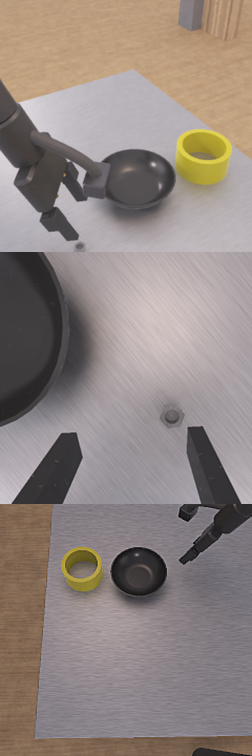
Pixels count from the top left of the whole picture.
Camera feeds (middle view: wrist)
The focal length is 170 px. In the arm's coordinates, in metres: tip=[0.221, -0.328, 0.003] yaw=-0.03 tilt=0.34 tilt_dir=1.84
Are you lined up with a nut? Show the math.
Nut: at (171, 422)
Going straight down, the gripper lands at: (144, 418)
Error right in the picture ≈ 0.021 m
Error up in the picture ≈ -0.001 m
Picture right, in the arm's axes = (cos(yaw), sin(yaw)) = (cos(-0.03), sin(-0.03)) = (1.000, -0.030)
Picture up, in the arm's axes = (-sin(yaw), cos(yaw)) = (0.030, 1.000)
Move = error right × picture right + error up × picture up = 0.021 × (1.000, -0.030) + (-0.001) × (0.030, 1.000) = (0.021, -0.002) m
Target = tip + move = (0.221, -0.328) + (0.021, -0.002) = (0.242, -0.330) m
Length of the move = √(0.021² + (-0.002)²) = 0.021 m
Lined up (within 0.02 m)? 0.021 ≥ 0.02, so no
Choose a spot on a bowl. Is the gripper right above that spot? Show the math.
Bowl: at (1, 328)
Going straight down, the gripper lands at: (144, 418)
Error right in the picture ≈ -0.109 m
Error up in the picture ≈ 0.076 m
Picture right, in the arm's axes = (cos(yaw), sin(yaw)) = (cos(-0.03), sin(-0.03)) = (1.000, -0.030)
Picture up, in the arm's axes = (-sin(yaw), cos(yaw)) = (0.030, 1.000)
Move = error right × picture right + error up × picture up = -0.109 × (1.000, -0.030) + 0.076 × (0.030, 1.000) = (-0.107, 0.079) m
Target = tip + move = (0.221, -0.328) + (-0.107, 0.079) = (0.114, -0.249) m
Length of the move = √((-0.107)² + 0.079²) = 0.133 m
Lined up (within 0.02 m)? 0.133 ≥ 0.02, so no
